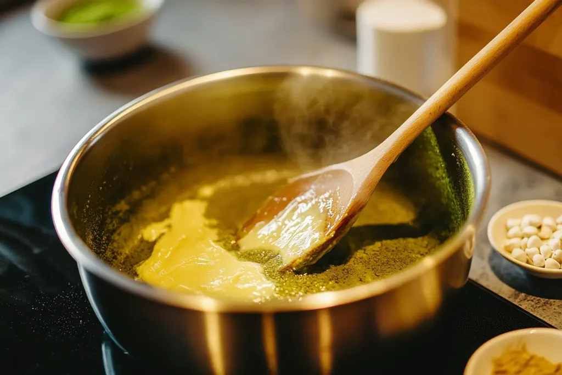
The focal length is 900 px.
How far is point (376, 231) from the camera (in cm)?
50.5
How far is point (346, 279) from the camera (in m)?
0.463
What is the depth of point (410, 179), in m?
0.524
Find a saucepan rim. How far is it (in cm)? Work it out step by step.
Pixel: (281, 304)
Opposite edges: (51, 210), (487, 200)
Size in pixels = √((487 − 51)² + (210 − 200)²) = 436 px
Physical size ≈ 19.1 cm
Distance = focal length × physical size / size in pixels = 900 × 19.1 / 436 = 39.4 cm
